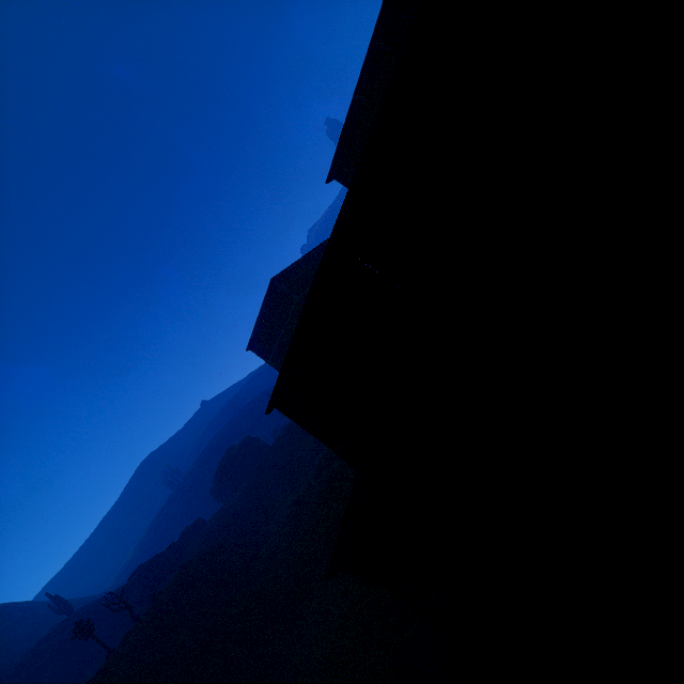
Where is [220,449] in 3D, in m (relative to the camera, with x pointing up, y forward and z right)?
(-22.91, 72.94, -25.87)

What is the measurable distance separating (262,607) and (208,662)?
3.33 m

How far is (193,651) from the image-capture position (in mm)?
18719

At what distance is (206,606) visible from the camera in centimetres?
2206

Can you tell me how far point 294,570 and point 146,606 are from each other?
26.2 m

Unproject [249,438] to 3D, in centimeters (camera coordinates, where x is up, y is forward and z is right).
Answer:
(-1524, 5388, -1456)

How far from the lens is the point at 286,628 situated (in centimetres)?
1816

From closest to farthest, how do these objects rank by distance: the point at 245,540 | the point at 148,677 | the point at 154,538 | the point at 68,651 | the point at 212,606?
1. the point at 148,677
2. the point at 212,606
3. the point at 245,540
4. the point at 68,651
5. the point at 154,538

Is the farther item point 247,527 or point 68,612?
point 68,612

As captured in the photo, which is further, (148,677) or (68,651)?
(68,651)

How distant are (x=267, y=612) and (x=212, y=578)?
794 cm

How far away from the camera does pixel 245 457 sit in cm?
5203

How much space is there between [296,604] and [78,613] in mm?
40359

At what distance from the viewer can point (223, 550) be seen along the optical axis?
1141 inches

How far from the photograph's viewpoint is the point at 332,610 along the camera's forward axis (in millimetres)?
14977

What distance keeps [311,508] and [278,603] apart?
590 cm

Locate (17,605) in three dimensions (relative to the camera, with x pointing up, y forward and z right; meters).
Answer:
(-43.26, 56.16, -53.26)

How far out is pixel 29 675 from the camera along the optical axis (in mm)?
34000

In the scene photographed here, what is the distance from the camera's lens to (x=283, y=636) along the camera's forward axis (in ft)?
58.9

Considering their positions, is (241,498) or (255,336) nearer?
(255,336)

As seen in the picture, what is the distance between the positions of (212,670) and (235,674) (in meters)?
1.35

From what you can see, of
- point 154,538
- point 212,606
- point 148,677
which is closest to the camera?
point 148,677

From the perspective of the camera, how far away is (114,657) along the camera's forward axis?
2114 centimetres
